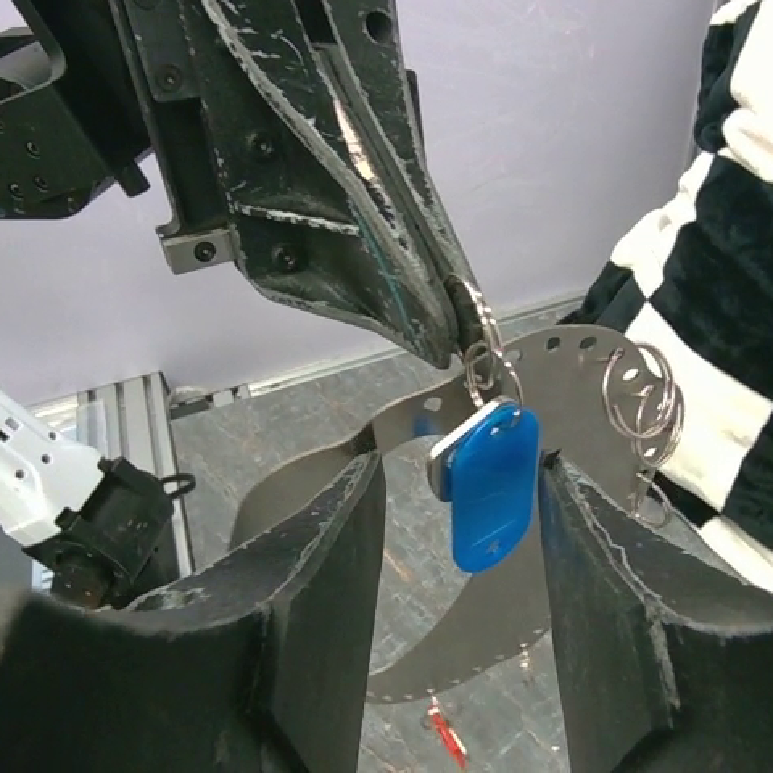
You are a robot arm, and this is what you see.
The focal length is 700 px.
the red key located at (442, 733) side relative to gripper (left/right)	Left
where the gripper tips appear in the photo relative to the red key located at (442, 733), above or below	Above
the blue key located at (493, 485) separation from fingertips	1.3 cm
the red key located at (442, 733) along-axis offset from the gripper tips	4.0 cm
